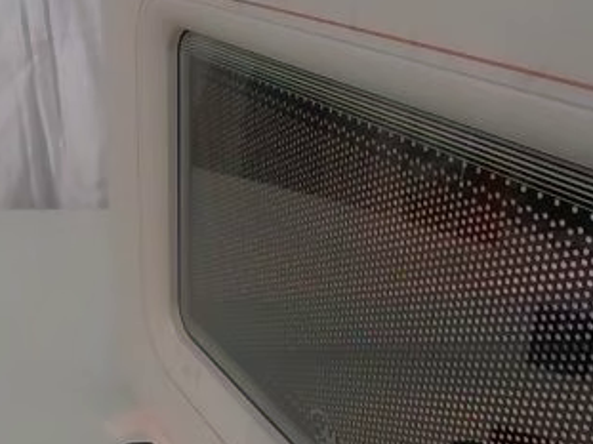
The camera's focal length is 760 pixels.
> Distance between the surface at <359, 37> and the surface at <218, 296> please
(Unit: meters) Return JSON.
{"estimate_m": 0.138}
> Kindly provide the distance between the surface at <23, 65> and the surface at <203, 202>. (Unit: meters) Return JSON.
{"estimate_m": 0.425}
> Give me the depth of the surface at <23, 65>. (Unit: meters) Return JSON.
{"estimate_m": 0.640}
> Checking: how far is the surface at <143, 44> from the surface at <252, 181>, in meters? Return JSON.
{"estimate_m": 0.078}
> Hey, which is nearer the camera, the surface at <565, 73> or the surface at <252, 181>? Return JSON.
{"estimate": "surface at <565, 73>"}
> Depth estimate for the surface at <203, 202>, please. (Unit: meters) Return JSON.
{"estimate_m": 0.288}
